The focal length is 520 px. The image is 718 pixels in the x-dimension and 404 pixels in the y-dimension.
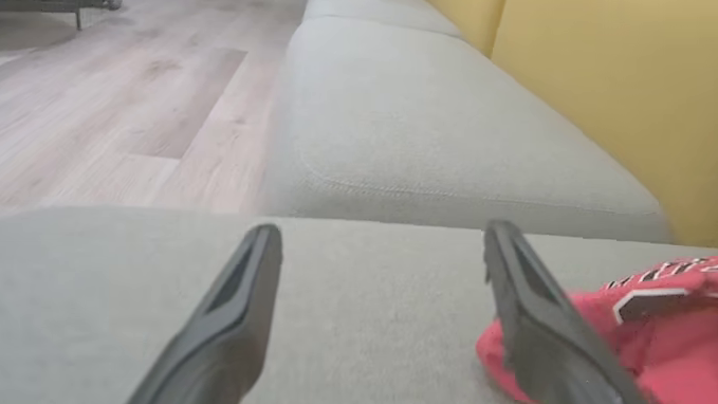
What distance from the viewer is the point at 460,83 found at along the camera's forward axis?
3.388ft

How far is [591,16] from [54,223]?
42.30 inches

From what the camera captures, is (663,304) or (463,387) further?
(463,387)

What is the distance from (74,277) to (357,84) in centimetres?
64.1

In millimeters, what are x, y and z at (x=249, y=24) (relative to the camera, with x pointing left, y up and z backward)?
(634, 1029, -3000)

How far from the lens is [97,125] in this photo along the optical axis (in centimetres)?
146.9

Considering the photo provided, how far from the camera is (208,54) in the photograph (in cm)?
229.4

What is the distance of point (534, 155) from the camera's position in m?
0.740

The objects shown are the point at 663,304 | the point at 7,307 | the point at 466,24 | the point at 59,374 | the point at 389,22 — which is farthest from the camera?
the point at 466,24

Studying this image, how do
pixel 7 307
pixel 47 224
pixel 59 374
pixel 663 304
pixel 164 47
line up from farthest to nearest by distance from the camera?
1. pixel 164 47
2. pixel 47 224
3. pixel 7 307
4. pixel 59 374
5. pixel 663 304

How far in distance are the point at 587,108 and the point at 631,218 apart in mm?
418

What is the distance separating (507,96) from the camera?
1024mm

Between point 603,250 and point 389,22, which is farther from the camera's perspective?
point 389,22

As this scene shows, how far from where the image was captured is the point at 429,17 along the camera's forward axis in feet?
6.291

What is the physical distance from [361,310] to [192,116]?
1.425m

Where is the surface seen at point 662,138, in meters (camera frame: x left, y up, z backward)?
(-0.488, 0.103, -0.803)

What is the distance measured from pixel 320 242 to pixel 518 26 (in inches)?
49.76

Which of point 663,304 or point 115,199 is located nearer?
point 663,304

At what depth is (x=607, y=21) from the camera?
100.8cm

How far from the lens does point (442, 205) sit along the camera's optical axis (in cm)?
64.3

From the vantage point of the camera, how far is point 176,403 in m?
0.067

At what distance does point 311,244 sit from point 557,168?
1.452ft

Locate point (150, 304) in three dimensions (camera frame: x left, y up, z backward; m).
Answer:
(0.136, -0.067, -0.342)
